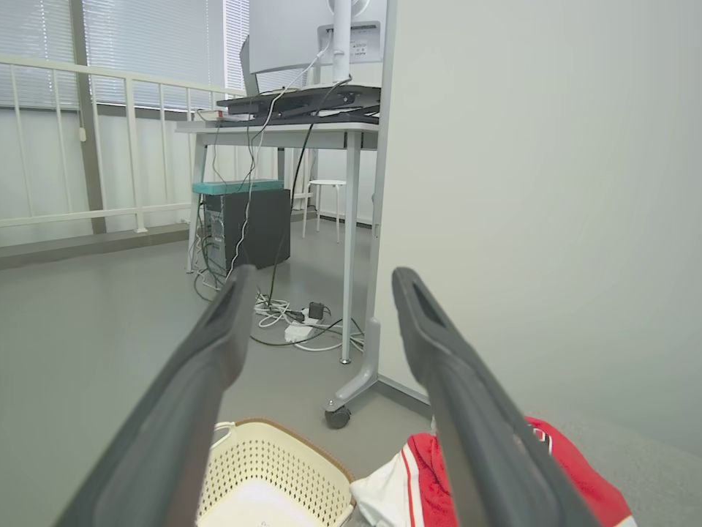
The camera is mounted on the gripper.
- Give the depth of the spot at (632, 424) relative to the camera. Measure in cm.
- around 68cm
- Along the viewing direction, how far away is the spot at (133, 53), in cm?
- around 212cm
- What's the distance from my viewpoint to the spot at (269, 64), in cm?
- around 137cm
